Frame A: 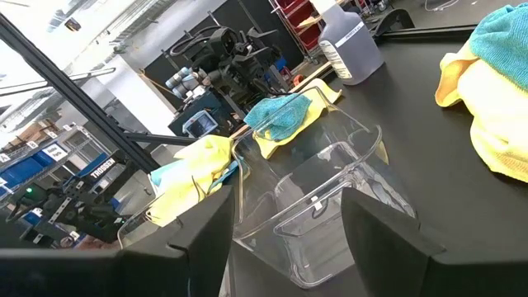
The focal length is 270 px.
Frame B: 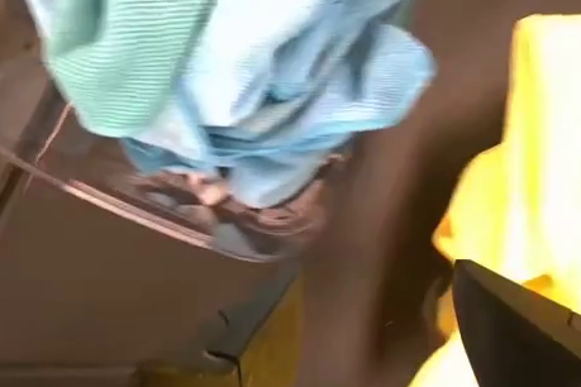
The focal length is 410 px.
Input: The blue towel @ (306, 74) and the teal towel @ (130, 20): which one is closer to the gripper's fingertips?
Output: the blue towel
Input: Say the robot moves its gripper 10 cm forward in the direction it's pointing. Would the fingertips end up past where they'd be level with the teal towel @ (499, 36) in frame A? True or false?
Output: false
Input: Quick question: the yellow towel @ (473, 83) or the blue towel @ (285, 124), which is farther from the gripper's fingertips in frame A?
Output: the yellow towel
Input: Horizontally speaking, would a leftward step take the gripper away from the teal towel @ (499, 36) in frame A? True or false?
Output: true
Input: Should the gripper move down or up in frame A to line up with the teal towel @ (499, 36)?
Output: up
